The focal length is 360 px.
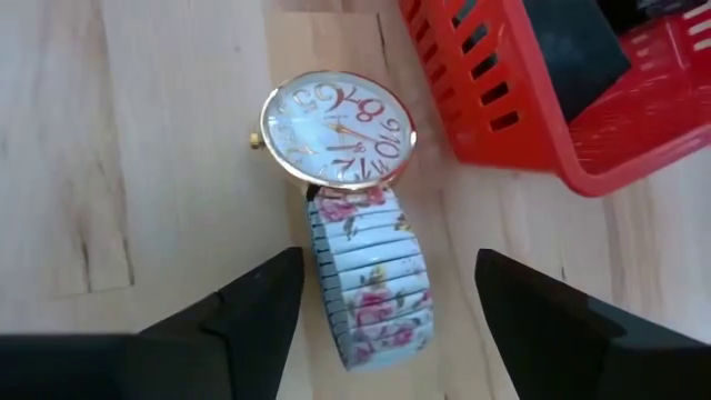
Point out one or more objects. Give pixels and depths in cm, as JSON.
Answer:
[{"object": "wristwatch", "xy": [354, 211], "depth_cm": 8.6}]

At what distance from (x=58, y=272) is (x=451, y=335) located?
0.390 feet

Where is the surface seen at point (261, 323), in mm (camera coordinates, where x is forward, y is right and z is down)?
(73, -19, 25)

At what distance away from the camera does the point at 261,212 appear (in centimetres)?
11.0

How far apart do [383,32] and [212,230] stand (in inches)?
3.41

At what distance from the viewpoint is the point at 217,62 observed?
109mm

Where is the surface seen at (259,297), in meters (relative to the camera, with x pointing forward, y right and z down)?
(0.073, -0.019, 0.019)

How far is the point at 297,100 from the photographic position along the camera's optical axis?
9.5 centimetres

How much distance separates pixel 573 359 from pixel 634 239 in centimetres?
11.6

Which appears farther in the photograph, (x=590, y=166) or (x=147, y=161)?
(x=147, y=161)

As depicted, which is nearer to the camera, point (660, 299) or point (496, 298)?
point (496, 298)

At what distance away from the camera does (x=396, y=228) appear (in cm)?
8.6

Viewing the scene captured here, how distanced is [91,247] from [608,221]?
182 millimetres

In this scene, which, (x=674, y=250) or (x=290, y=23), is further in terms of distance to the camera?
(x=674, y=250)

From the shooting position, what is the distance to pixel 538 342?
7.6cm

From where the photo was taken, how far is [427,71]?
120 mm

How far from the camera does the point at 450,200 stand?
0.419 ft

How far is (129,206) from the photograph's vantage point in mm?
100
